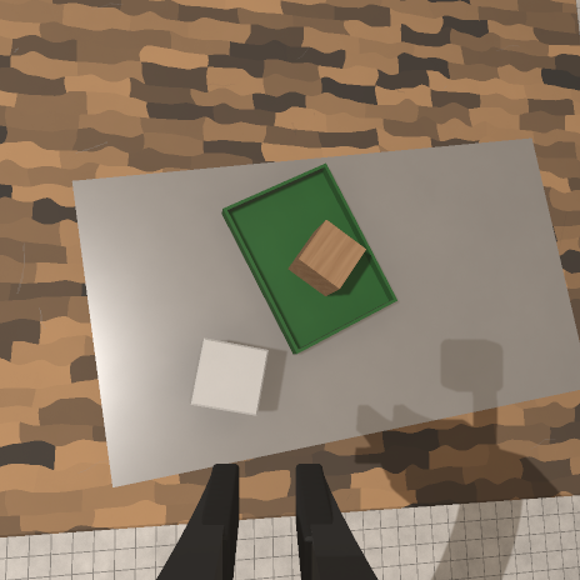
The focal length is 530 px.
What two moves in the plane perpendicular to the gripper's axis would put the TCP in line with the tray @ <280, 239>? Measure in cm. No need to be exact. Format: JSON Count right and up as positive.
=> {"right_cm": 1, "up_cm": 6}
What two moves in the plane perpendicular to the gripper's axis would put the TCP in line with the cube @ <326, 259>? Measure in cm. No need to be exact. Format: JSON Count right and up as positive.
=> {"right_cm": 4, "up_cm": 5}
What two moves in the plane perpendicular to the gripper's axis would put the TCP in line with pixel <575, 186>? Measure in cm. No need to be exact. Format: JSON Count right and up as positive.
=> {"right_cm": 26, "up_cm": 11}
